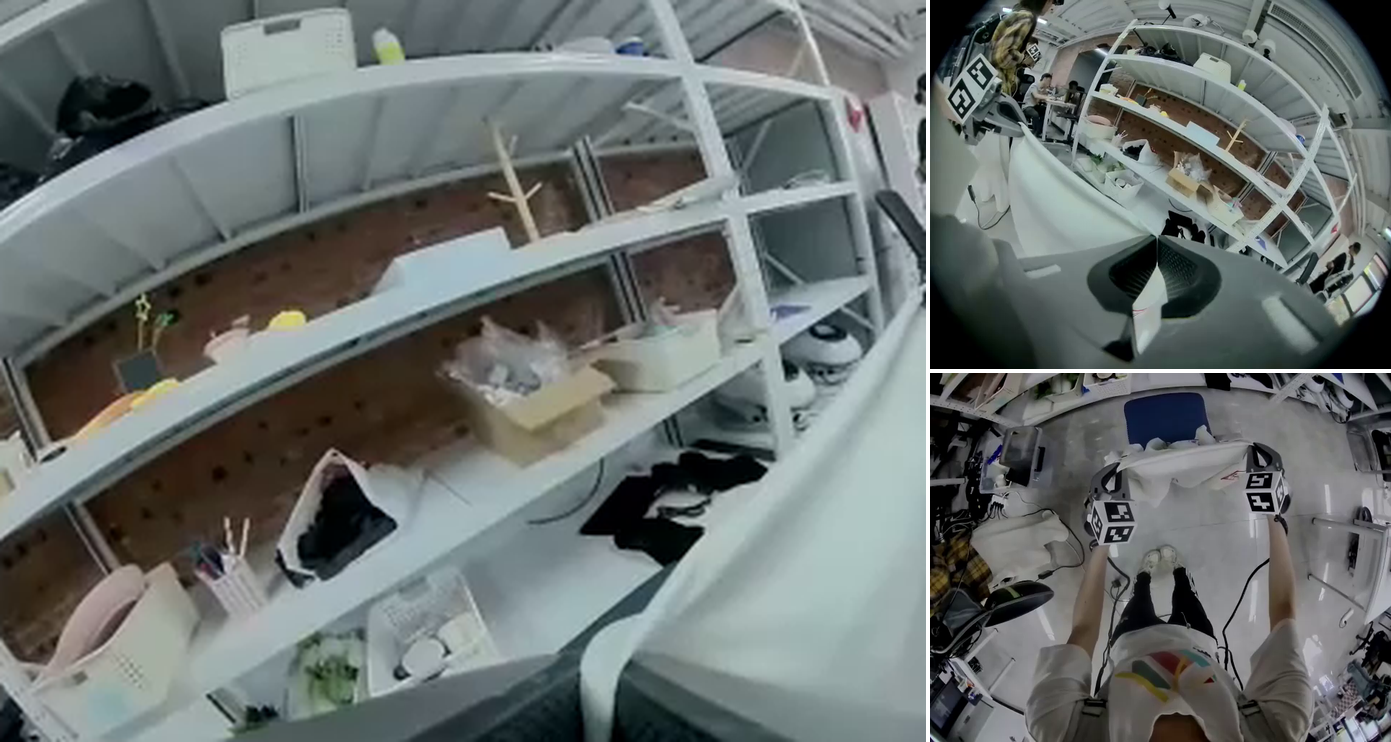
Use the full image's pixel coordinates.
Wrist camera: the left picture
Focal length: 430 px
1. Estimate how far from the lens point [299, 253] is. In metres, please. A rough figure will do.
Approx. 1.32 metres.
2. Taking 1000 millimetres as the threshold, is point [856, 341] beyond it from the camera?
Yes.
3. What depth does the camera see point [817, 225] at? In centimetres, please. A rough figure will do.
Approx. 155 centimetres.
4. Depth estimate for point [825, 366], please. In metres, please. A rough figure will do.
Approx. 1.38 metres.
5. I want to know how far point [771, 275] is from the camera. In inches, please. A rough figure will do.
Approx. 72 inches.
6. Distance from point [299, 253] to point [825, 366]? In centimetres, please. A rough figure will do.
Approx. 200 centimetres.
